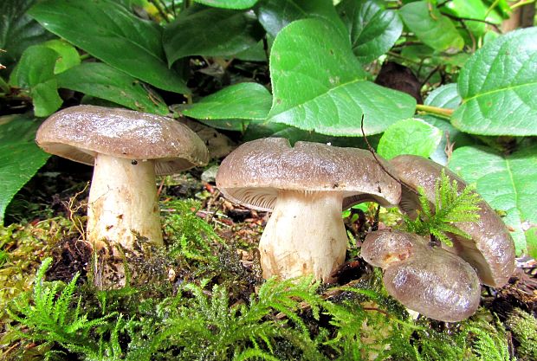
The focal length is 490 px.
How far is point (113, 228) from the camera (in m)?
0.238
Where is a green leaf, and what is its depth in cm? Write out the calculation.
Location: (327, 85)
Opposite edges: (272, 47), (391, 123)
Span in pixels = √((391 − 272)² + (123 − 47)²) = 141 px
True span ≈ 7.3 cm
Depth = focal length × true span / span in pixels = 490 × 7.3 / 141 = 25.4 cm
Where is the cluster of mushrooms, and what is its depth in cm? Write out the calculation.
Location: (289, 199)
Opposite edges: (36, 140), (511, 265)
Span in pixels = √((511 − 36)² + (265 − 140)²) = 491 px
True span ≈ 21.1 cm
Depth = focal length × true span / span in pixels = 490 × 21.1 / 491 = 21.1 cm
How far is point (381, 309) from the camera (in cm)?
20.2
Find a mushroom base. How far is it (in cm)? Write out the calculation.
Location: (120, 216)
Opposite edges: (112, 286), (127, 159)
Span in pixels = √((127 − 112)² + (286 − 159)²) = 128 px
True span ≈ 6.2 cm
Depth = focal length × true span / span in pixels = 490 × 6.2 / 128 = 23.7 cm
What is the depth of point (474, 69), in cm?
29.0
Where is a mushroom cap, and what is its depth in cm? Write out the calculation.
Location: (303, 172)
Opposite edges: (218, 169), (400, 186)
Span in pixels = √((400 − 218)² + (186 − 169)²) = 183 px
True span ≈ 7.4 cm
Depth = focal length × true span / span in pixels = 490 × 7.4 / 183 = 19.8 cm
